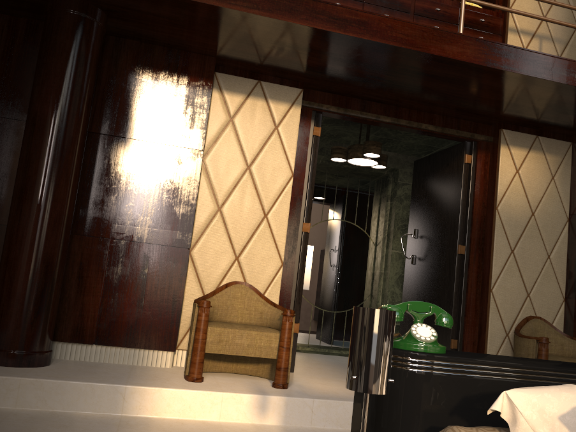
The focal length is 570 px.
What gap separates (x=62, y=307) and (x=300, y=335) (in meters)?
2.78

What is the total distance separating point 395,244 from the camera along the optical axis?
18.1 feet

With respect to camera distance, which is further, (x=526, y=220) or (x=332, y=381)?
(x=526, y=220)

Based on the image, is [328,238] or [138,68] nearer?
[138,68]

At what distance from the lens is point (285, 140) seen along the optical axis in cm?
372

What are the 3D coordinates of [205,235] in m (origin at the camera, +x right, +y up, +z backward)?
(-0.51, -0.12, -3.53)

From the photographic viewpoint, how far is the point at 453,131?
4.12 metres

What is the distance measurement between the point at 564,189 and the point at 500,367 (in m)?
3.14

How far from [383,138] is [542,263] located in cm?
184

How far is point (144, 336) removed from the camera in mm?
3296

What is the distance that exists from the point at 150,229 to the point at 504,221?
2.44 metres

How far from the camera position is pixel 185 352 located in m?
3.44

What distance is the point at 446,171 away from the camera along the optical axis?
4.40 m

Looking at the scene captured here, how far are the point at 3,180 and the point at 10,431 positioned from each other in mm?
1567

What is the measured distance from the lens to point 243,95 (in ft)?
12.1

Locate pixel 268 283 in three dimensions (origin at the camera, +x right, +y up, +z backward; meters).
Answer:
(-0.12, -0.43, -3.58)

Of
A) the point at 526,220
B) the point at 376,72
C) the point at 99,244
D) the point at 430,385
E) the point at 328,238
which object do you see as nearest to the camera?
the point at 430,385

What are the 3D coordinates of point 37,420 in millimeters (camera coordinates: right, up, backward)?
(-1044, -853, -2368)

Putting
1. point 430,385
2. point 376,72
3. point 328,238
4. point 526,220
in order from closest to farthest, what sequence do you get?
point 430,385
point 376,72
point 526,220
point 328,238

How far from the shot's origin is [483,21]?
4.23 meters

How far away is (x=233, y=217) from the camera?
3.58 m

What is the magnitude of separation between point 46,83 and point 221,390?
5.96ft

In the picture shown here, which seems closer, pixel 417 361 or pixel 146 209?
pixel 417 361
